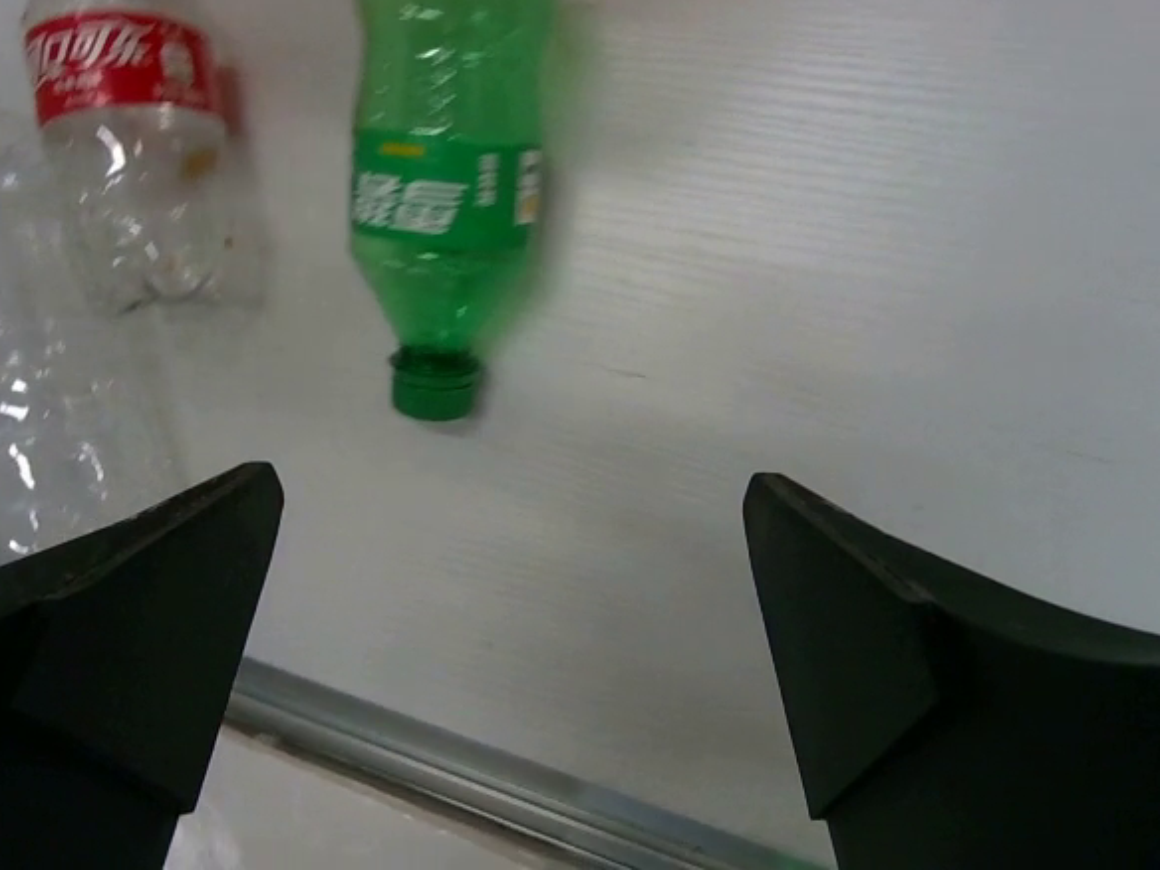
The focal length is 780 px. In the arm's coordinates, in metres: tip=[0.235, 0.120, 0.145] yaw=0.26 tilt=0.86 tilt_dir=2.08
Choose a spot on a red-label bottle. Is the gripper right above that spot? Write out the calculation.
Red-label bottle: pixel (116, 116)
Going straight down, the gripper lands at: (628, 429)
Error right in the picture ≈ -0.163 m
Error up in the picture ≈ 0.104 m
Picture right, in the arm's axes = (cos(yaw), sin(yaw)) = (cos(0.26), sin(0.26)) = (0.966, 0.257)
Picture up, in the arm's axes = (-sin(yaw), cos(yaw)) = (-0.257, 0.966)
Move = error right × picture right + error up × picture up = -0.163 × (0.966, 0.257) + 0.104 × (-0.257, 0.966) = (-0.184, 0.059) m
New position = tip + move = (0.235, 0.120) + (-0.184, 0.059) = (0.051, 0.179) m
Distance to move = √((-0.184)² + 0.059²) = 0.193 m
Lined up (within 0.02 m)? 0.193 ≥ 0.02, so no
